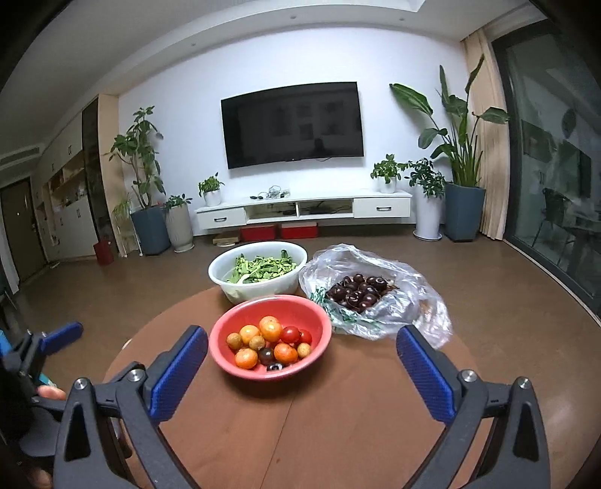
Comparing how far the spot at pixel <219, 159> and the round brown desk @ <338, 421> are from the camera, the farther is the spot at pixel <219, 159>.
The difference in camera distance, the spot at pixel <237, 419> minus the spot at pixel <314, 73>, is -4.7 feet.
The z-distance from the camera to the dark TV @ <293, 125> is 6.3 feet.
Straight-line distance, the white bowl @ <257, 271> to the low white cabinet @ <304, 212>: 5.5 feet.
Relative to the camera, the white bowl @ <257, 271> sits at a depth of 1.7 feet.
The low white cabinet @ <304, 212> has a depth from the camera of 7.0 feet.
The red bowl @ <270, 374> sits 0.9 feet from the camera.
